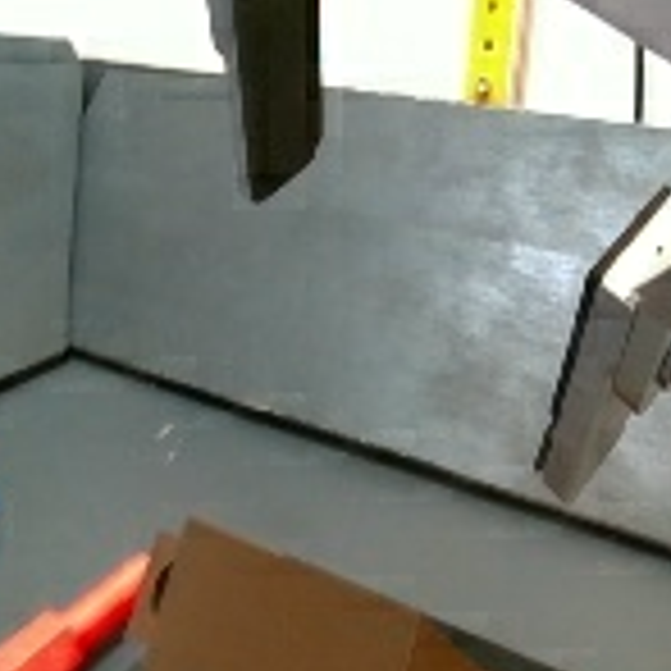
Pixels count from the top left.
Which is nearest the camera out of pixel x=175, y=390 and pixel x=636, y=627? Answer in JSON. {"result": "pixel x=636, y=627"}
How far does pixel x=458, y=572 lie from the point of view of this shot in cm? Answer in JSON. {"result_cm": 33}
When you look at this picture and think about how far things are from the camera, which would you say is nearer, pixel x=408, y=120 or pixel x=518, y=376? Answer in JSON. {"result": "pixel x=518, y=376"}
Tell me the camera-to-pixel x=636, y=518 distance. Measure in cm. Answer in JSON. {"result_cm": 35}
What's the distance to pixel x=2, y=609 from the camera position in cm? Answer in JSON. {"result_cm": 30}
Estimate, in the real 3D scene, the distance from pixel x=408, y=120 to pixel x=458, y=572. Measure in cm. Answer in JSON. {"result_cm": 26}
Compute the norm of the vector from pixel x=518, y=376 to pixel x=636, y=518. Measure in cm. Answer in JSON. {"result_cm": 9}
